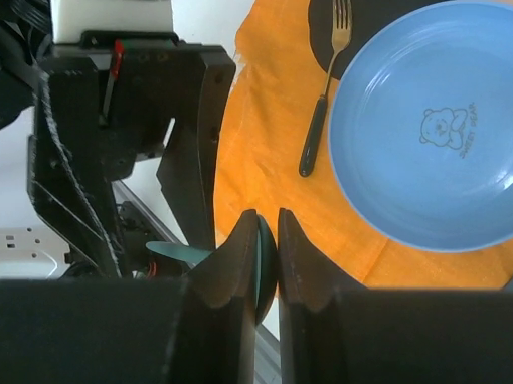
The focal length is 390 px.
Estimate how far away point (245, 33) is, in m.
0.47
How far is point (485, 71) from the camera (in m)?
0.31
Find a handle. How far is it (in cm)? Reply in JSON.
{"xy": [307, 162], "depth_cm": 41.7}
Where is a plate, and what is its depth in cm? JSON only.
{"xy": [460, 130], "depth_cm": 31.9}
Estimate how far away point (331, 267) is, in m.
0.09
